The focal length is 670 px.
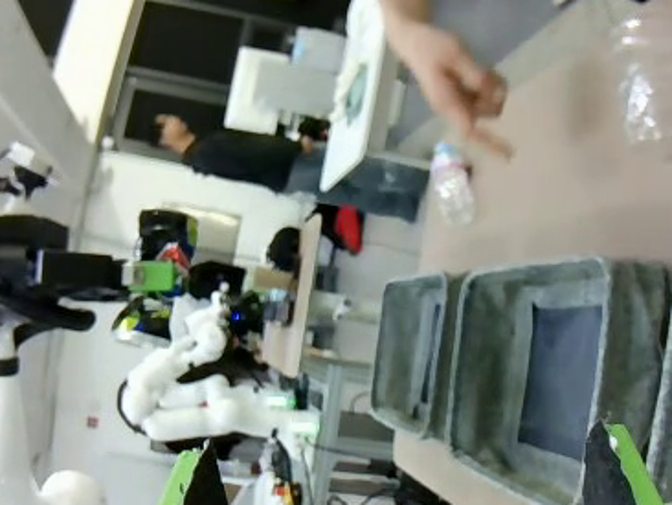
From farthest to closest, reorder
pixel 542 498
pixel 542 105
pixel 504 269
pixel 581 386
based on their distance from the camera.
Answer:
pixel 542 105 → pixel 504 269 → pixel 581 386 → pixel 542 498

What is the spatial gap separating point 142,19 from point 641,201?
6.179 metres

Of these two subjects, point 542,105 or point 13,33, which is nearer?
point 542,105

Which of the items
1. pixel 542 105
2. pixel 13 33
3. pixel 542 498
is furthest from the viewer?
pixel 13 33

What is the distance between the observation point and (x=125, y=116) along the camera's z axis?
18.969ft

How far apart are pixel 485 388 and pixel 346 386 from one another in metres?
1.871

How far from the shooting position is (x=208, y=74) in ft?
19.601

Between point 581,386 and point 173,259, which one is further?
point 581,386

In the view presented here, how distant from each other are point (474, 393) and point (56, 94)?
4.535 meters

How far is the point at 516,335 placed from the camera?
762mm

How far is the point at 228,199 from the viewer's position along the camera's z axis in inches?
228.99

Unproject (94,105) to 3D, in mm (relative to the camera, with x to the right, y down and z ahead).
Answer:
(-2167, -1316, 5661)

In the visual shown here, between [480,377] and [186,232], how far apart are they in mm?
394

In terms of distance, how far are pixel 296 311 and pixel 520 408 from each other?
1.809m

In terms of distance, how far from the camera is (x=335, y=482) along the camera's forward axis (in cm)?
262.9

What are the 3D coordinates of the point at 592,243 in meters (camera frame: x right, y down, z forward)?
(0.267, -0.011, 0.667)

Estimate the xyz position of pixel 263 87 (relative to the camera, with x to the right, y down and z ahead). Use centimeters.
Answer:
(-49.8, -111.7, 444.0)

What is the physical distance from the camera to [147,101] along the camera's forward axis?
5840 mm

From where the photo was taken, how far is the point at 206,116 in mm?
5901

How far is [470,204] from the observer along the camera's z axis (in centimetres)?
100.4

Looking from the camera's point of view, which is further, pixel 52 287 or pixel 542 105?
pixel 542 105

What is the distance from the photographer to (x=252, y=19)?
6.139 metres

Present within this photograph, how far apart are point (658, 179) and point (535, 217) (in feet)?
0.788
